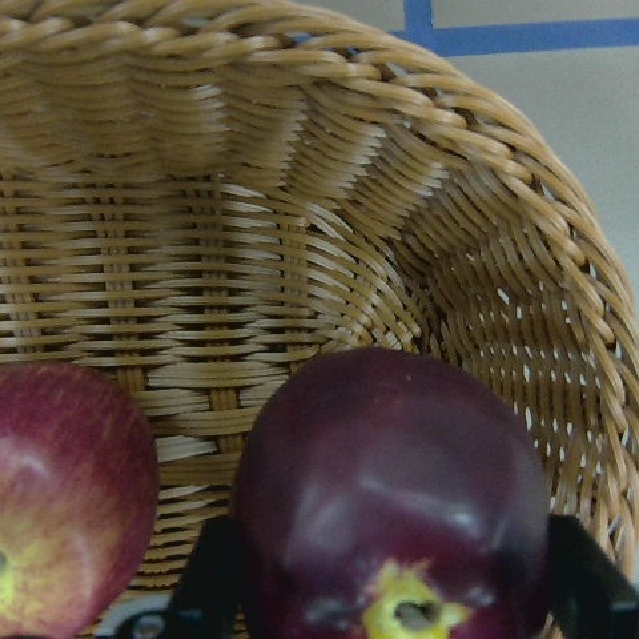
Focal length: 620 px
### Which direction and how far sideways to align the fingertips with the red apple located at (36, 466) (centimetres)?
8.4 cm left.

### In this image, how far are the gripper's fingertips from the basket located at (184, 199) (centimetres)?
Approximately 12.8 cm.

### Find the gripper-frame vertical offset from the pointing axis to the red apple located at (36, 466). (in centimetres)
2.4 cm up.

